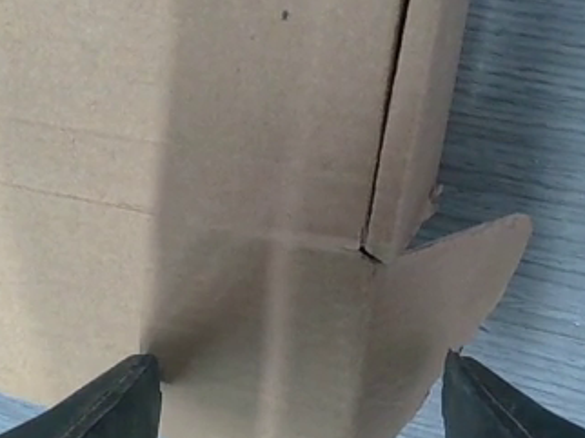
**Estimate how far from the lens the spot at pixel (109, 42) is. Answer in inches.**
5.1

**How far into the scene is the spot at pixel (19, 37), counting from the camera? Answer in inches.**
5.4

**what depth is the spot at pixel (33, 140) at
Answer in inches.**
5.5

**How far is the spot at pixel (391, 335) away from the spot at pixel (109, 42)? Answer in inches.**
2.9

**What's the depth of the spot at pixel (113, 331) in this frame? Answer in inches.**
5.6

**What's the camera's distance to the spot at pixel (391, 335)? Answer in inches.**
5.3

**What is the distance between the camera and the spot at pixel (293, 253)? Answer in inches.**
5.0

